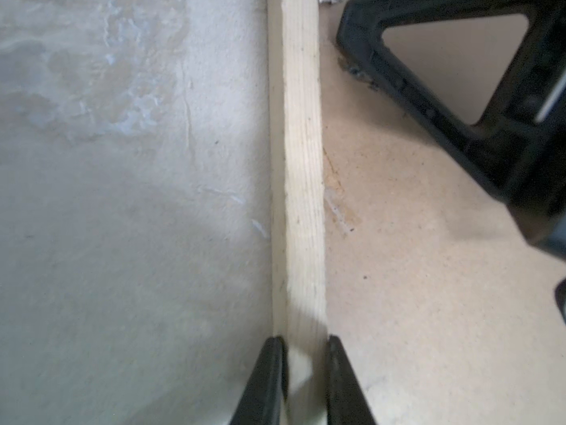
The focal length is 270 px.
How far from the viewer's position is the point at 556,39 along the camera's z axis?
6.8cm

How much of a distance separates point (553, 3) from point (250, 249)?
11.9 centimetres

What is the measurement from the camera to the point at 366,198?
0.119m

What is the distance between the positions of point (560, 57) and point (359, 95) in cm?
6.7

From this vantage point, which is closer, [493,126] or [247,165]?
[493,126]

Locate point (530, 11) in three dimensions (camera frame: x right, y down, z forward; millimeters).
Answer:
(79, -60, 76)

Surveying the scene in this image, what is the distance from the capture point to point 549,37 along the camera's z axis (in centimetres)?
6.8

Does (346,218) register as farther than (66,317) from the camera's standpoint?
Yes

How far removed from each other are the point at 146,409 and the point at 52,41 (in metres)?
0.117

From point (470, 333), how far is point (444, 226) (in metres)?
0.053

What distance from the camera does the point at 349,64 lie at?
11.5 cm

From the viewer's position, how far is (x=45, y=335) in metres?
0.089

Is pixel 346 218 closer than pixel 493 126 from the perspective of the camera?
No

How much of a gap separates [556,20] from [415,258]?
0.092m

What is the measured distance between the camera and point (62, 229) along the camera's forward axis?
0.091 meters

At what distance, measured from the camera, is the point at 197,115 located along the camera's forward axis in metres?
0.102

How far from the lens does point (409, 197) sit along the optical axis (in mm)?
125

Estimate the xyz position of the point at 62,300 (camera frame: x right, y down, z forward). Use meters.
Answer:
(-0.068, 0.025, 0.091)

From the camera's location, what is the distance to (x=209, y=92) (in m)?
0.103

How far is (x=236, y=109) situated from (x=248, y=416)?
0.092 meters

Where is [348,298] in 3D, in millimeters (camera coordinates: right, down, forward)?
(28, 34, 116)
